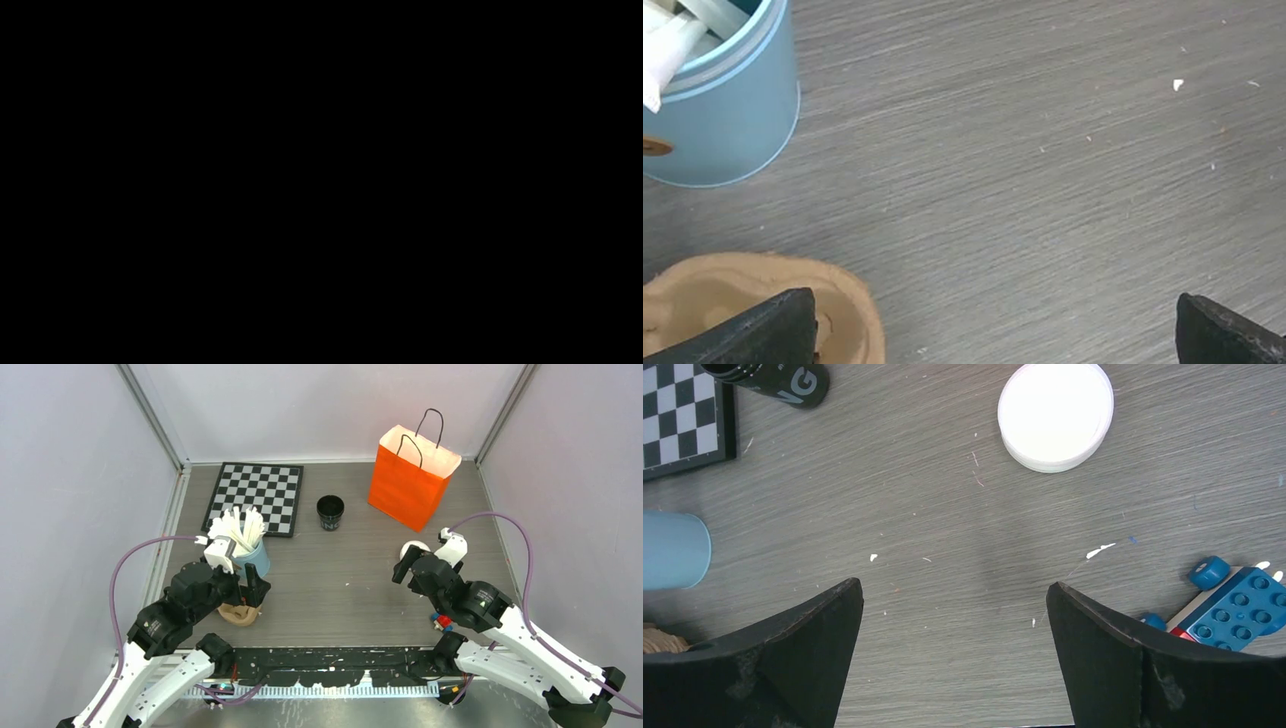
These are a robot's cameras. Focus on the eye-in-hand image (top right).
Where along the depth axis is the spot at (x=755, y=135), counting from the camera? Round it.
About 0.30 m
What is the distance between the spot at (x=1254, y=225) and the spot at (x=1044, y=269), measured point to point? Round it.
About 0.16 m
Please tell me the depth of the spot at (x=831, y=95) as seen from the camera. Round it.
About 0.37 m
